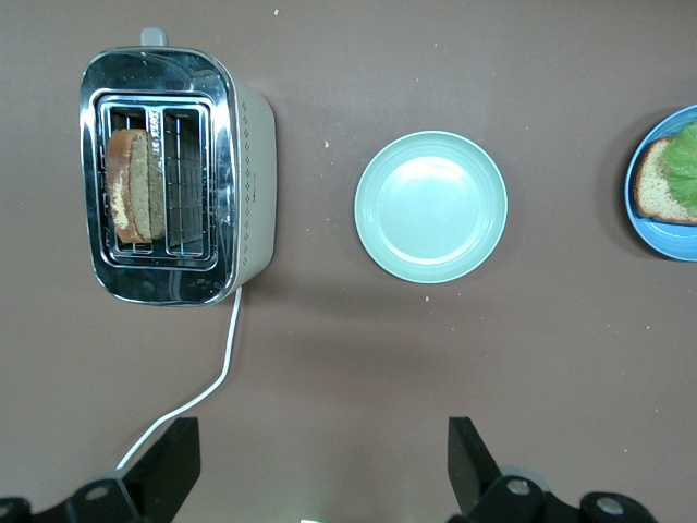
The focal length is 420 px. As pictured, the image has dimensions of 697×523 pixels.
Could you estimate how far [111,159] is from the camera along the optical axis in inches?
14.05

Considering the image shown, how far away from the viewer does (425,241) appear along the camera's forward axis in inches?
22.67

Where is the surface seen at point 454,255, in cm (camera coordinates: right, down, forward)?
(14.0, -1.4, 57.5)

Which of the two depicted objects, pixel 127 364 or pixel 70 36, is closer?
pixel 70 36

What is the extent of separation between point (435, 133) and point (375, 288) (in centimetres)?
22.2

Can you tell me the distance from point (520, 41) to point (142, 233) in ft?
1.648

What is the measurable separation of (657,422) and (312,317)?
529mm

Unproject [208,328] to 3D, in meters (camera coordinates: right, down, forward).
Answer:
(-0.212, 0.092, 0.623)

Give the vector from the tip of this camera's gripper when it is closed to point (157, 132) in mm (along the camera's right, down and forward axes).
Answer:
(-174, -189, 233)

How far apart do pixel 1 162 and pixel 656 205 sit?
89.5cm

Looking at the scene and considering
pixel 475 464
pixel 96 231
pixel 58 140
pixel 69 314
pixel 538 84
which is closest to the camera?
pixel 475 464

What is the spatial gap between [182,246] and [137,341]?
281mm

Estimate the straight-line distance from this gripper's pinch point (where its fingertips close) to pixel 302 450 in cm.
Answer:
54.1

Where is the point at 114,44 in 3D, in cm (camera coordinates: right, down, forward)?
(-31.7, -29.6, 55.8)

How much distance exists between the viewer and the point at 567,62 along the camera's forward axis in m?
0.534

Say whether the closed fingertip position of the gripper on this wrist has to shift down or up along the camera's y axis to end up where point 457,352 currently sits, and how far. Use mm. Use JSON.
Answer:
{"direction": "down", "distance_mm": 63}

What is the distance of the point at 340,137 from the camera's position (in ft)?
1.852

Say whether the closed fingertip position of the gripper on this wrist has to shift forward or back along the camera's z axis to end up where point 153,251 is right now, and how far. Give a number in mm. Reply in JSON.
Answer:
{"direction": "forward", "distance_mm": 254}

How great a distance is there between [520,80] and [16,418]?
2.965 ft

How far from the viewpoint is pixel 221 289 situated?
42.6cm

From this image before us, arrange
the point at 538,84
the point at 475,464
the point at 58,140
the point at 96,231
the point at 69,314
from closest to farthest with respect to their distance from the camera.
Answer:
the point at 475,464
the point at 96,231
the point at 538,84
the point at 58,140
the point at 69,314

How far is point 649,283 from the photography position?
1.898 feet

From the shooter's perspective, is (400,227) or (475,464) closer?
(475,464)

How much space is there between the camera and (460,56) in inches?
21.20

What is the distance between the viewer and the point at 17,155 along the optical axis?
23.30 inches

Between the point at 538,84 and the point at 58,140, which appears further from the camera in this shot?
the point at 58,140

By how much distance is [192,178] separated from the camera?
0.465m
